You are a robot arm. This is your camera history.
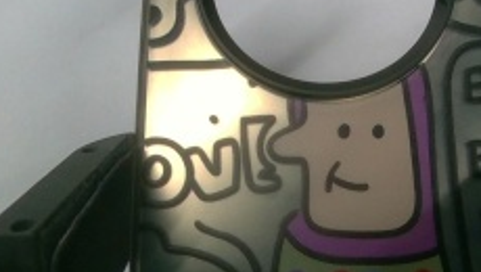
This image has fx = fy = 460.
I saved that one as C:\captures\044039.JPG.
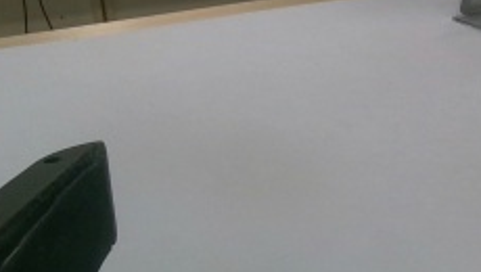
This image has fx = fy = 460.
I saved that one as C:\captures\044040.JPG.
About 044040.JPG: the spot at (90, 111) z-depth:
30.9 centimetres
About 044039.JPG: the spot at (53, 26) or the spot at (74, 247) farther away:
the spot at (53, 26)
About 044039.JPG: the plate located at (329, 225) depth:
8.0 centimetres
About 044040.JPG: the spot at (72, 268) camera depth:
8.1 centimetres
